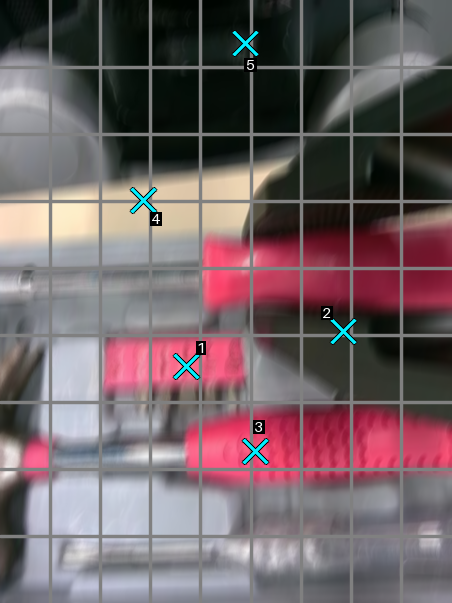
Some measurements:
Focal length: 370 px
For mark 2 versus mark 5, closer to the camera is mark 2.
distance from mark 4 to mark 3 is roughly 0.109 m
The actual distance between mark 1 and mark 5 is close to 0.193 m.
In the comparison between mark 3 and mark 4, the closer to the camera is mark 3.
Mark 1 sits 0.121 m from the camera.
